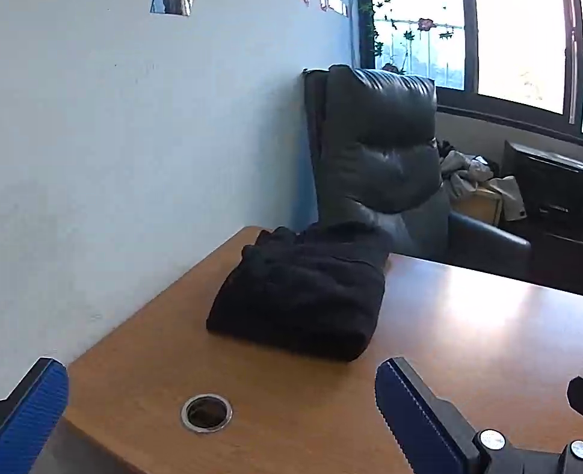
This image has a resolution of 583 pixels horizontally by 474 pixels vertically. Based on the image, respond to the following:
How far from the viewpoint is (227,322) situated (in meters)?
0.638

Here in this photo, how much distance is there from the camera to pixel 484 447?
73 mm

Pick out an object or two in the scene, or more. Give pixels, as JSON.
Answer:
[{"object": "folded black garment", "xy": [301, 293]}, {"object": "shiny metal ring", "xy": [207, 413]}]

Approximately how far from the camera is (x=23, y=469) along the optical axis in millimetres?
66

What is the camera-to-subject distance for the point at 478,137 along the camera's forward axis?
6.470 feet

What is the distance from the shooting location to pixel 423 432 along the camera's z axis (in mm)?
90
